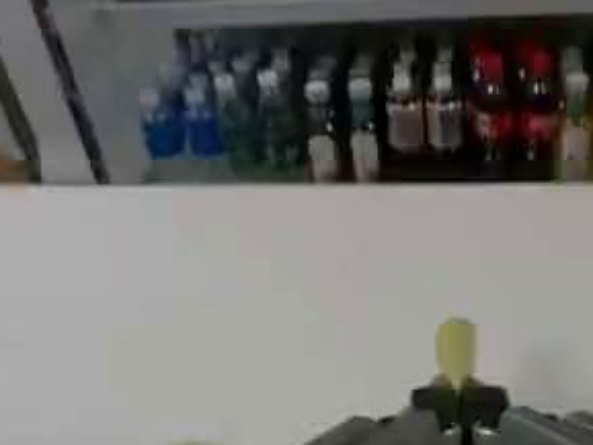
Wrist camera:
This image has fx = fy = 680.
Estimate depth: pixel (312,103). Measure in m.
I'd estimate 1.170 m.

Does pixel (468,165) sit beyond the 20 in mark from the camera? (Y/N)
Y

